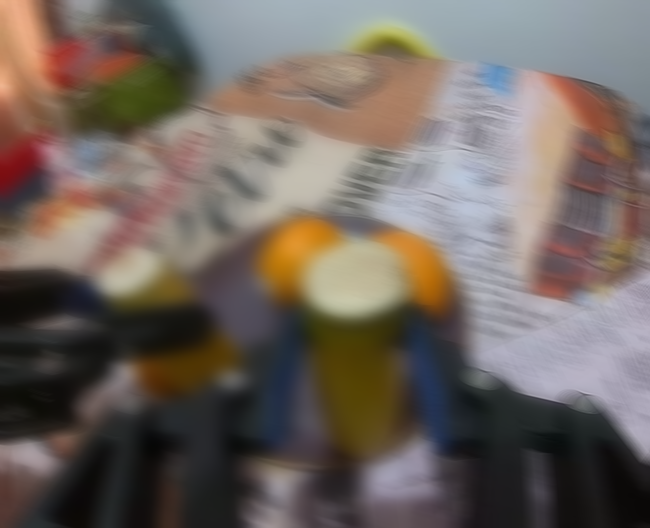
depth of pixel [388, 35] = 0.995m
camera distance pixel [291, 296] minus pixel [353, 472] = 0.042m
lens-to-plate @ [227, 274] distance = 0.260m
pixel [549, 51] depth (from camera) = 0.832m
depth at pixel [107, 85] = 1.056m
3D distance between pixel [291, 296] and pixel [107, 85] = 1.405m
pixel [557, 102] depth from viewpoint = 0.330m
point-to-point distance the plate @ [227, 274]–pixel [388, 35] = 1.118m
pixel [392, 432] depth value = 0.147m
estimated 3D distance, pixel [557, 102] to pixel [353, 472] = 0.449m
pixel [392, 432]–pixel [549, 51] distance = 1.270m
